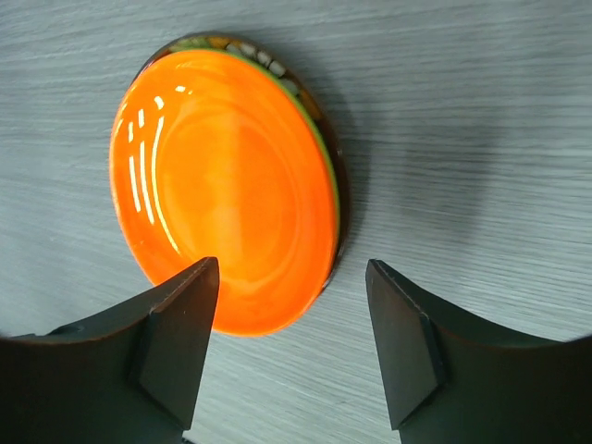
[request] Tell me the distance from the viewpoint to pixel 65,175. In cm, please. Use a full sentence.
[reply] Pixel 65,175 lies at roughly 29.6 cm from the camera.
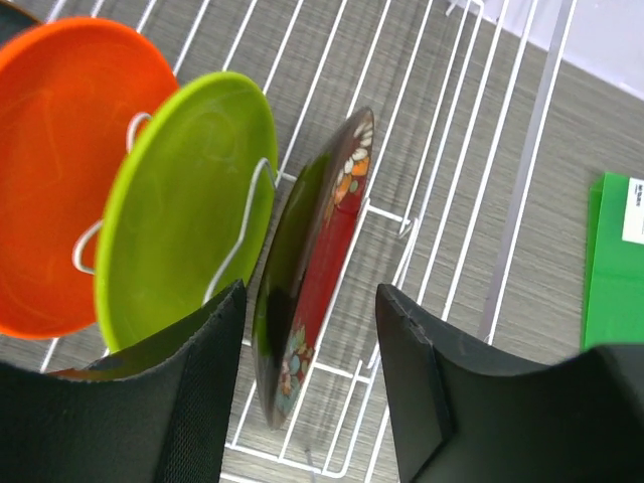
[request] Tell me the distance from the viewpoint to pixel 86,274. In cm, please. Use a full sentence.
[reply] Pixel 86,274 lies at roughly 19.6 cm from the camera.
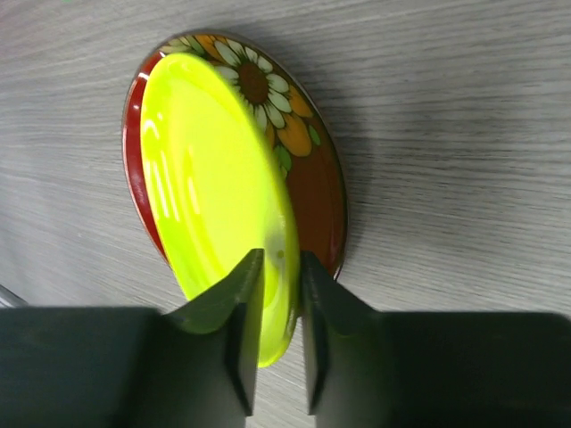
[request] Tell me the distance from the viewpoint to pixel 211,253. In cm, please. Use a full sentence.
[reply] Pixel 211,253 lies at roughly 20.3 cm from the camera.
